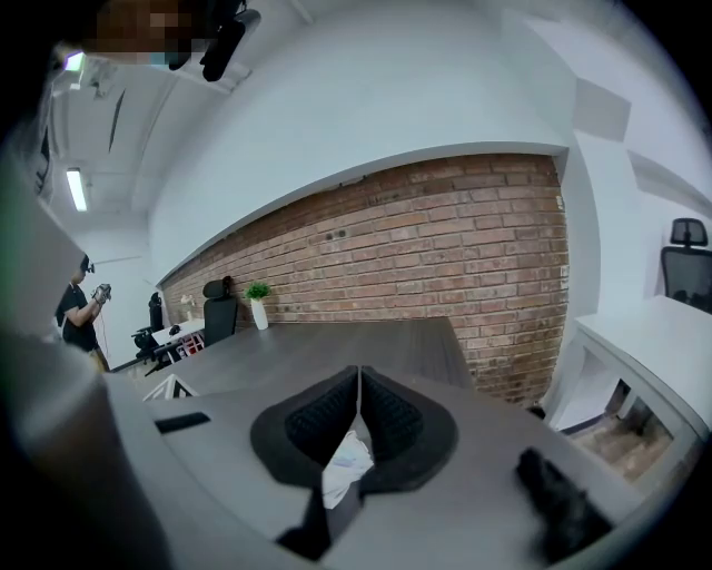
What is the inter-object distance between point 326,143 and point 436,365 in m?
0.924

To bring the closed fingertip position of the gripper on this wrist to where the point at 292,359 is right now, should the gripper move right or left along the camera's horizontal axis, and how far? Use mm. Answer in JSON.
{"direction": "left", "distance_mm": 237}

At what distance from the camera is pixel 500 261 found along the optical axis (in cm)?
58.1

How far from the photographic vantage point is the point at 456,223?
616mm

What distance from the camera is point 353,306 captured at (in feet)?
2.768

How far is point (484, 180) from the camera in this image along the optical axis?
53.8 centimetres

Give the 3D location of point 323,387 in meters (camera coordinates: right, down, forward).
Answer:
(-0.019, 0.055, 0.082)

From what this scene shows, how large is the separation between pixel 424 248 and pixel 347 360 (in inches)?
21.09

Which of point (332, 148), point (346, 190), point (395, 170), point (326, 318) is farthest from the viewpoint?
point (326, 318)

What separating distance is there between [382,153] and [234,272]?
1282 mm

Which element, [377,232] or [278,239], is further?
[278,239]

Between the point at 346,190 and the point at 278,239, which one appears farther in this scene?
the point at 278,239

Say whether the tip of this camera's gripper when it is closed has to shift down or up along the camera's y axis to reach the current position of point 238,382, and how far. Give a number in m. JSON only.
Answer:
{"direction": "down", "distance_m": 0.266}

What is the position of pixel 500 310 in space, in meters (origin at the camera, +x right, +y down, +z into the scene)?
(0.630, 0.107, 0.612)

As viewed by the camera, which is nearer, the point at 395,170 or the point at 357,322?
the point at 395,170

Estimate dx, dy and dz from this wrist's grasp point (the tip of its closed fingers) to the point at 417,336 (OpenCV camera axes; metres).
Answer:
(0.229, 0.135, 0.483)

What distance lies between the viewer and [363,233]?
75.7cm

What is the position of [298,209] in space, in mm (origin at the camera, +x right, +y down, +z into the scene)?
(-323, -416, 846)

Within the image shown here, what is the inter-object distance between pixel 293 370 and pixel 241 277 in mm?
961

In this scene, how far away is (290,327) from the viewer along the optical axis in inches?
35.98

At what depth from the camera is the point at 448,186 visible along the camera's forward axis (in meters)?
0.595

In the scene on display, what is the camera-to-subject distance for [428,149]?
1.598 ft

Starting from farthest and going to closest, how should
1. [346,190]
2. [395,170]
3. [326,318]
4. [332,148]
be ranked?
[326,318] → [346,190] → [395,170] → [332,148]

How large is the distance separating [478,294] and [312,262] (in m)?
0.822

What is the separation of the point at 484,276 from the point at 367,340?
559 mm

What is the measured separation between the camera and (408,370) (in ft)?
1.377

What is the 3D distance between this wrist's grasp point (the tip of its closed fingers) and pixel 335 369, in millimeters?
434
